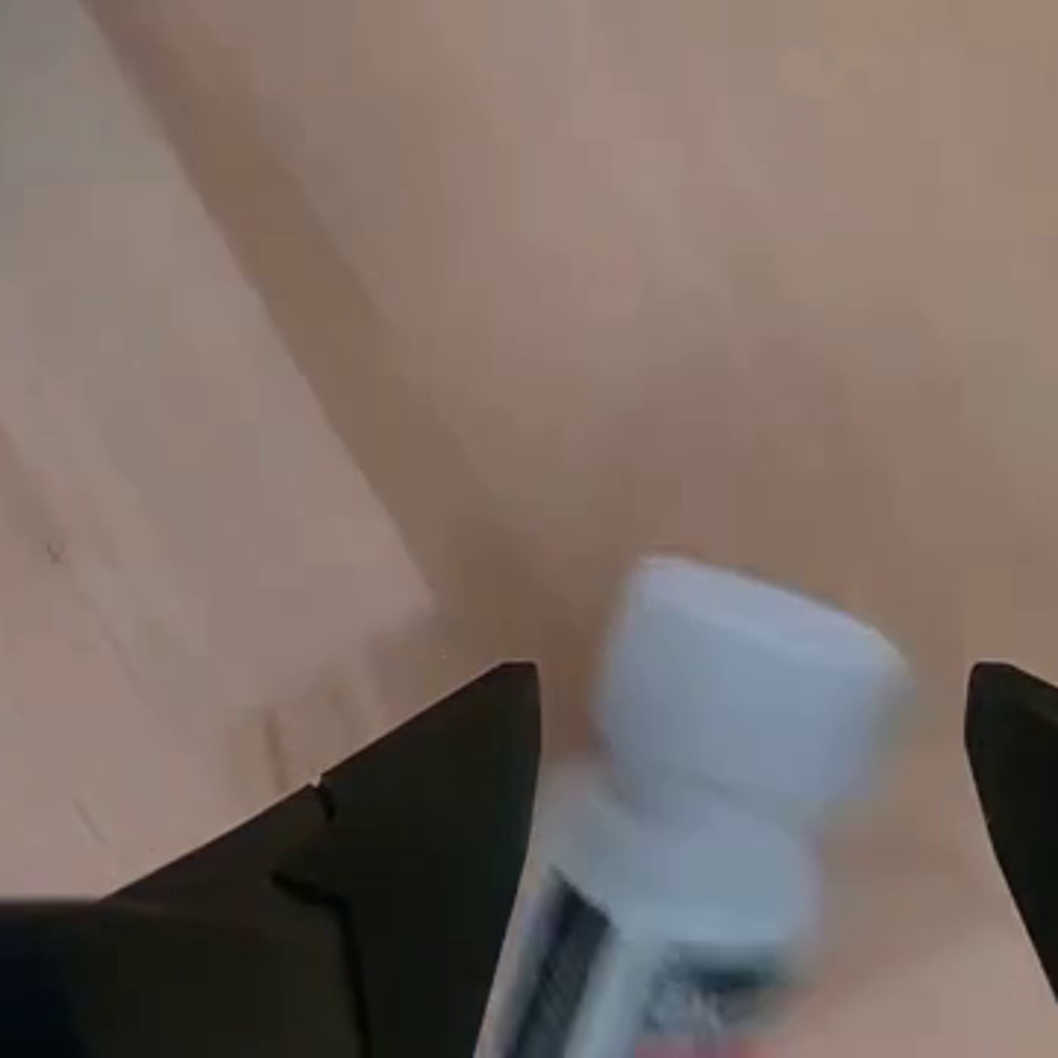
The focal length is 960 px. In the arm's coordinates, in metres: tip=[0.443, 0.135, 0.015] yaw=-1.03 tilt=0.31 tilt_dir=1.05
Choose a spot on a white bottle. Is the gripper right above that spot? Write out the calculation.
White bottle: pixel (750, 689)
Spot straight below the gripper: (771, 672)
Offset right in the image: about -0.003 m
Offset up in the image: about -0.003 m
Image right, in the arm's axes = (cos(yaw), sin(yaw)) = (cos(-1.03), sin(-1.03)) = (0.515, -0.857)
Image up, in the arm's axes = (-sin(yaw), cos(yaw)) = (0.857, 0.515)
Move = offset right * image right + offset up * image up = -0.003 * (0.515, -0.857) + (-0.003) * (0.857, 0.515) = (-0.004, 0.001) m
New position = tip + move = (0.443, 0.135) + (-0.004, 0.001) = (0.439, 0.136) m
Distance to move = sqrt((-0.004)^2 + 0.001^2) = 0.004 m
Lined up (within 0.02 m)? 0.004 < 0.02, so yes
